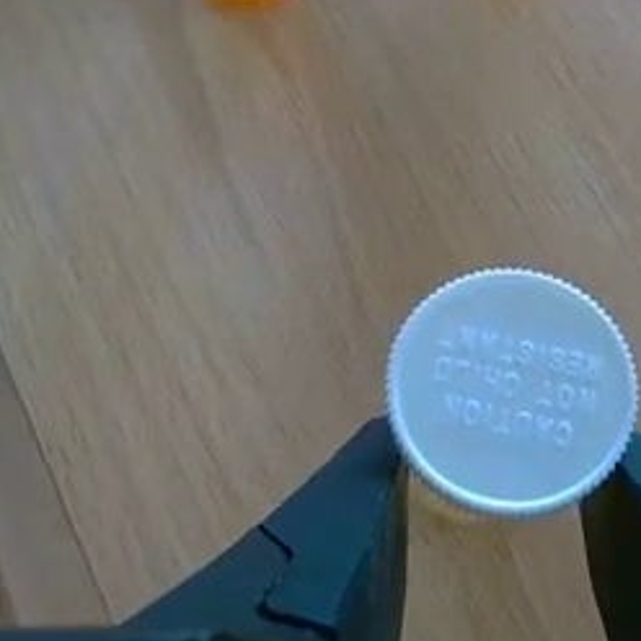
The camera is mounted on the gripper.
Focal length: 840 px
Q1. From this photo, how wide is the white cap located at (507, 376)? Roughly is fine. Use a full sentence.
A1. The white cap located at (507, 376) measures 3 centimeters across.

Q2. Tell me the distance from the camera to the white cap located at (507, 376). Roughly is fine. Use a full sentence.
A2. As far as I can tell, the white cap located at (507, 376) is 9 centimeters from the camera.

